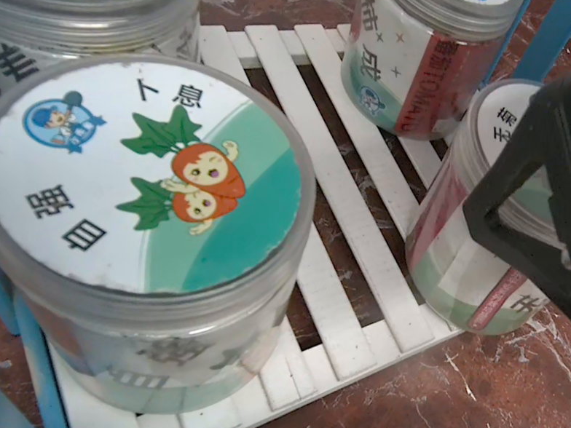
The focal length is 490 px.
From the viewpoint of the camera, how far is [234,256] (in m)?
0.14

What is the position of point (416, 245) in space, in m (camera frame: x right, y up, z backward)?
(0.065, -0.014, -0.238)

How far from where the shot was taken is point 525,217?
0.16 m

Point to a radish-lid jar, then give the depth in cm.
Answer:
(137, 178), 15.2 cm

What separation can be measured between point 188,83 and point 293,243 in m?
0.06

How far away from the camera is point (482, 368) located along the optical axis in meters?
0.24

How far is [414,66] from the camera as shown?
26.4 cm

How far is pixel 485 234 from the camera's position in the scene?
0.547 feet

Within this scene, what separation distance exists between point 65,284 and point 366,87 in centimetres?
20.5

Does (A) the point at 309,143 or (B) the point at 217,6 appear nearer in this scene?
(A) the point at 309,143

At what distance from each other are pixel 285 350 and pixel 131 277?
3.93 inches

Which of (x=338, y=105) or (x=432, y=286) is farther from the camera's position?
(x=338, y=105)

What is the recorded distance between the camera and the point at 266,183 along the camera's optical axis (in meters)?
0.16

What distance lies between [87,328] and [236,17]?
0.868 ft

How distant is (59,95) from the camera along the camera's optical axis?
0.535 feet

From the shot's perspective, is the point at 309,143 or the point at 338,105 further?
the point at 338,105

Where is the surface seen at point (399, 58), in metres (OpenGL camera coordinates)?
(0.062, 0.078, -0.265)

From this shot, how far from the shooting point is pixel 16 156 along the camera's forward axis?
0.15 metres
